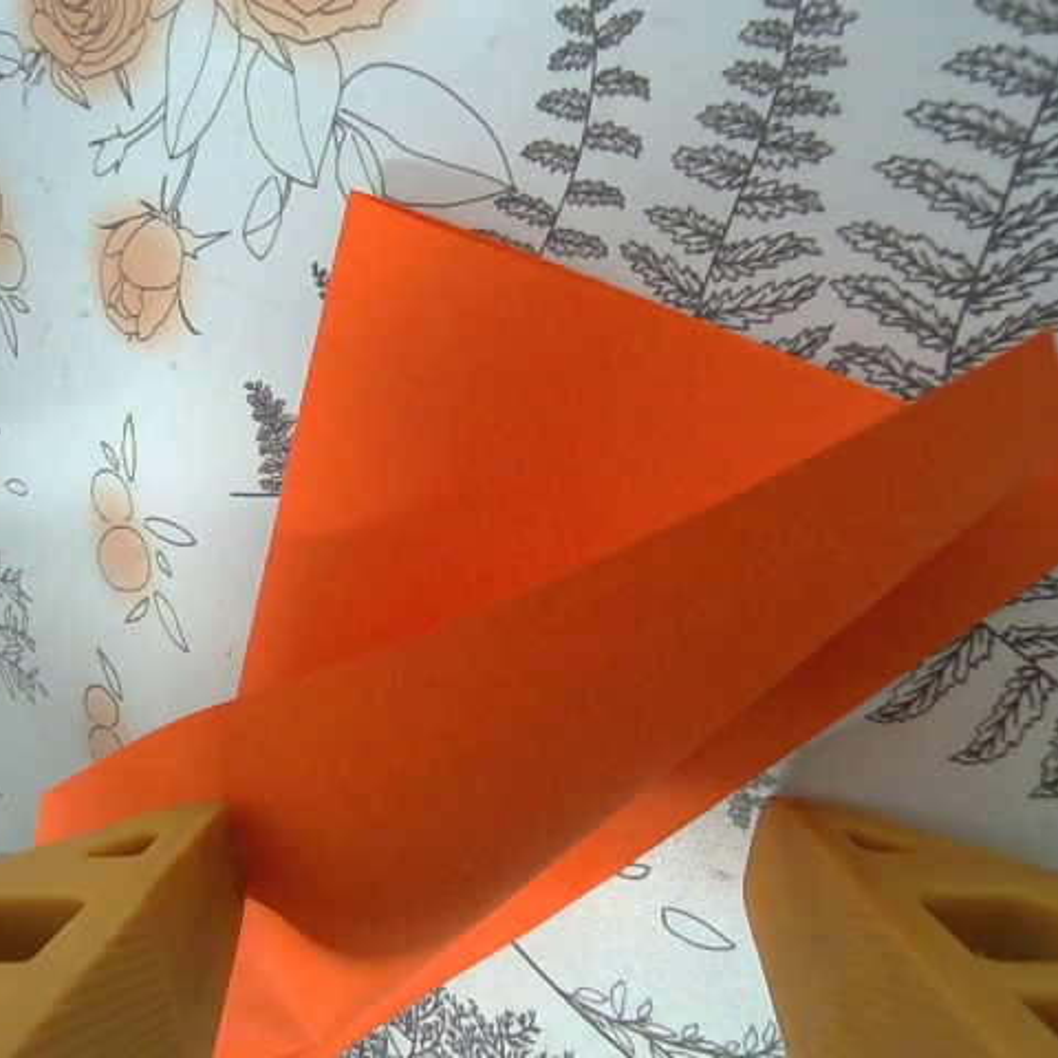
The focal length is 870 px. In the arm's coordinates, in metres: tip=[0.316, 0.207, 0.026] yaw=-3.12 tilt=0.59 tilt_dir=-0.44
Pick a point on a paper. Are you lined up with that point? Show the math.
Paper: at (710, 541)
Spot straight below the gripper: (501, 843)
Error right in the image ≈ 0.023 m
Error up in the image ≈ 0.037 m
Image right, in the arm's axes = (cos(yaw), sin(yaw)) = (cos(-3.12), sin(-3.12)) = (-1.000, -0.022)
Image up, in the arm's axes = (-sin(yaw), cos(yaw)) = (0.022, -1.000)
Move = error right × image right + error up × image up = 0.023 × (-1.000, -0.022) + 0.037 × (0.022, -1.000) = (-0.022, -0.038) m
New position = tip + move = (0.316, 0.207) + (-0.022, -0.038) = (0.294, 0.169) m
Length of the move = √((-0.022)² + (-0.038)²) = 0.044 m
Lined up (within 0.02 m)? 0.044 ≥ 0.02, so no
